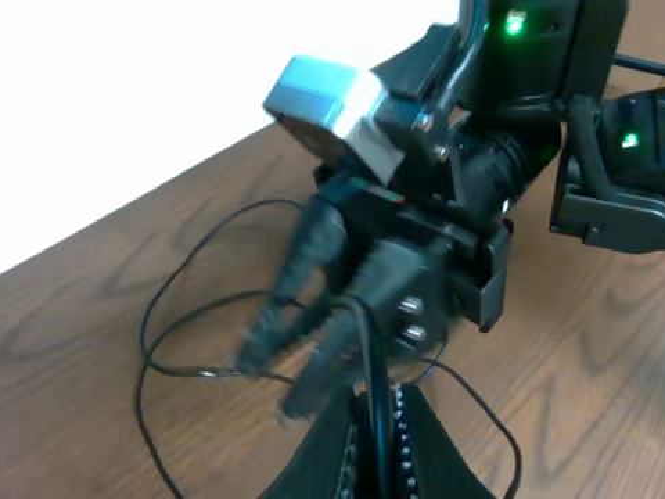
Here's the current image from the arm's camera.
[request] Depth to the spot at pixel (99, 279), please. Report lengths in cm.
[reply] 54.4 cm or so.
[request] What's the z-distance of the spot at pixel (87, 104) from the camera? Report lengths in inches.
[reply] Around 19.7 in.
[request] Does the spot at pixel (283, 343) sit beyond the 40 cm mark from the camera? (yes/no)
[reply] no
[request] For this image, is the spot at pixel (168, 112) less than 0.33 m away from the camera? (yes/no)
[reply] no
